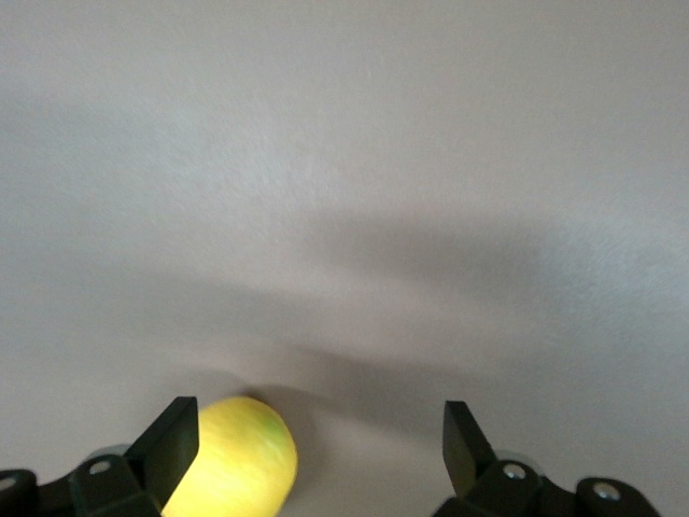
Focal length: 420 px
- sensor-to-lemon at pixel <233, 462> distance: 18 centimetres
- Hand cam up/down from the gripper's centerline for the lemon at pixel <233, 462>: Down
- TCP lateral offset to the lemon at pixel <233, 462>: Left: 4 centimetres
